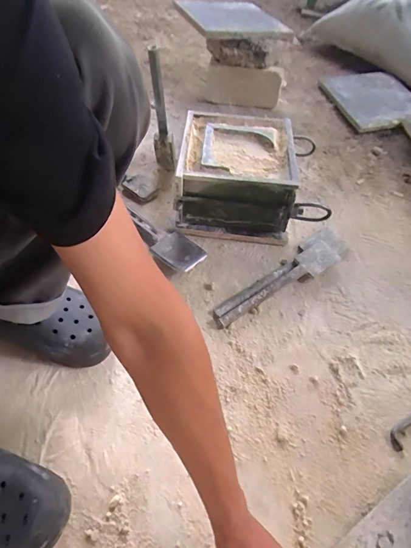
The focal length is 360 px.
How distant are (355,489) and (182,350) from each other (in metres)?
0.401

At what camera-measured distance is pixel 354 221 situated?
809 millimetres

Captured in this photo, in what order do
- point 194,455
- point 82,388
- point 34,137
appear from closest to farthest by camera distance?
point 34,137 < point 194,455 < point 82,388

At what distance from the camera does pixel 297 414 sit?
0.568 m

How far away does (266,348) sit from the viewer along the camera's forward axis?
62.6 centimetres

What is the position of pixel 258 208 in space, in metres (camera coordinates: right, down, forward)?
(0.102, -0.128, 0.703)

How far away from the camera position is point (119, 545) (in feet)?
1.514

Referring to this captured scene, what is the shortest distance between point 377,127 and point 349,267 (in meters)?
0.563

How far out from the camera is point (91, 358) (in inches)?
21.95

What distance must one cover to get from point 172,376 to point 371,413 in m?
0.421

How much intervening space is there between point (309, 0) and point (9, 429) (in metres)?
1.554

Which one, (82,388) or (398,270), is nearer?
(82,388)

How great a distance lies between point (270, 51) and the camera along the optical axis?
854mm

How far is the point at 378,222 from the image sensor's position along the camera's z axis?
0.815m

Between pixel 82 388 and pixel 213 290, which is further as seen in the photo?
pixel 213 290

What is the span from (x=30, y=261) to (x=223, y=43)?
739 mm

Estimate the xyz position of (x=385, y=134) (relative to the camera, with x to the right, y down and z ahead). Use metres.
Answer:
(0.509, -0.395, 1.025)

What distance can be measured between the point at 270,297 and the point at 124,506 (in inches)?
15.75

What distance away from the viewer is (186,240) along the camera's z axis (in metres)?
0.719

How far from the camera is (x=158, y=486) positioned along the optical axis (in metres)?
0.503

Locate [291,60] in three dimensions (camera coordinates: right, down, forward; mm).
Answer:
(252, -625, 1058)

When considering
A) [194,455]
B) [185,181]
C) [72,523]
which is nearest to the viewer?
[194,455]
